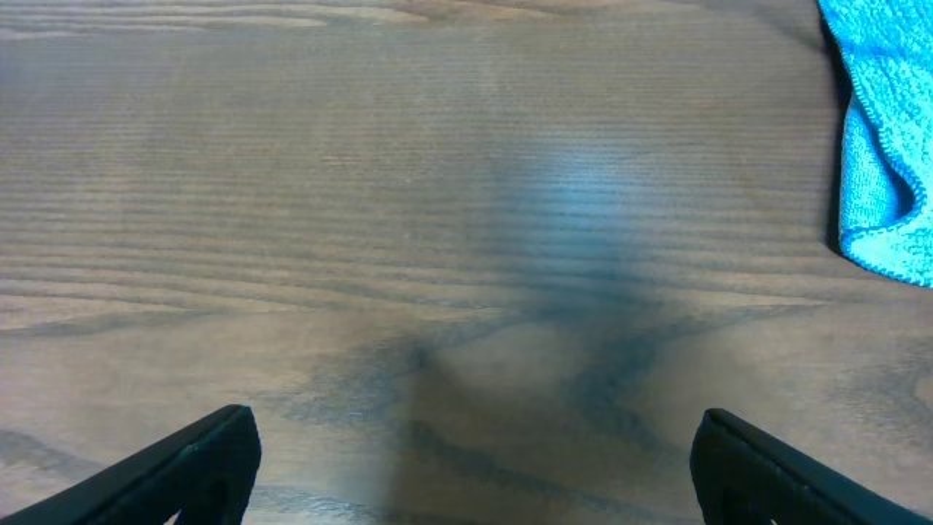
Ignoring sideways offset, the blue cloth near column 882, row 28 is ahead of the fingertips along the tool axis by 20.5 centimetres.
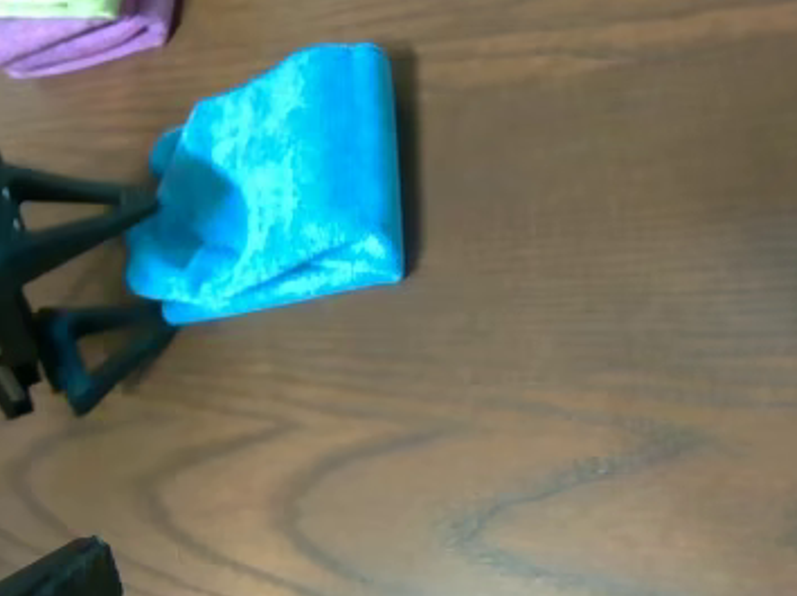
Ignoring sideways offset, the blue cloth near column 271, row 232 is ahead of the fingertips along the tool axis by 27.6 centimetres.
